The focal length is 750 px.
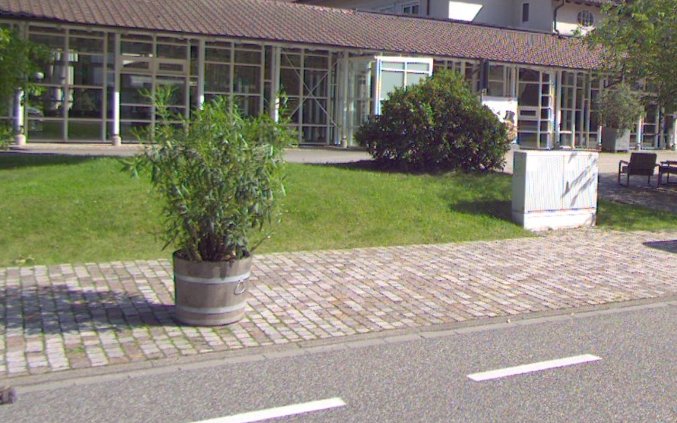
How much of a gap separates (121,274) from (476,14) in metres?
31.9

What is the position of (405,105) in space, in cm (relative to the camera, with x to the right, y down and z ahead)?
(127, -191, 1402)

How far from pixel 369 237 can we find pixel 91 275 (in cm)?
334

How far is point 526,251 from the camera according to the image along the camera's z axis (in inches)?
350

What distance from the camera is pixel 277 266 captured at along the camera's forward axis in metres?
7.82

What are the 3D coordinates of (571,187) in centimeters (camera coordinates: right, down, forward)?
(361, -35, 1118)

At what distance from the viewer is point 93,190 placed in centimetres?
999

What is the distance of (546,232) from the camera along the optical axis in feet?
33.3

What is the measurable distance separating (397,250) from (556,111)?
2319 centimetres

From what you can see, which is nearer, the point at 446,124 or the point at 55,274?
the point at 55,274

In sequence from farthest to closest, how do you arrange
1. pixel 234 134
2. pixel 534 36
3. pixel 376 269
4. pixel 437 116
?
pixel 534 36, pixel 437 116, pixel 376 269, pixel 234 134

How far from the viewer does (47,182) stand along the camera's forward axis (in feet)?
33.3

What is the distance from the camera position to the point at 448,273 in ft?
25.3

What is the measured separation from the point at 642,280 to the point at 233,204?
14.4ft

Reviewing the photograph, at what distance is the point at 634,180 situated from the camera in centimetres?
1681

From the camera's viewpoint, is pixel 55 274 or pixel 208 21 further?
pixel 208 21

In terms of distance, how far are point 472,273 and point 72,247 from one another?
4.21 meters

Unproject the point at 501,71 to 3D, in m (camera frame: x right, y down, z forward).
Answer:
(6.49, -5.34, 28.85)

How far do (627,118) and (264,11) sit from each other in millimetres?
14551

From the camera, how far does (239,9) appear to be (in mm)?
25593

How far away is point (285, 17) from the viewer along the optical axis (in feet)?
84.0

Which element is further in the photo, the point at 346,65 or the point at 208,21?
the point at 346,65

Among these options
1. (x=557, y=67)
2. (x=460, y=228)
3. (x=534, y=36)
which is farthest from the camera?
(x=534, y=36)
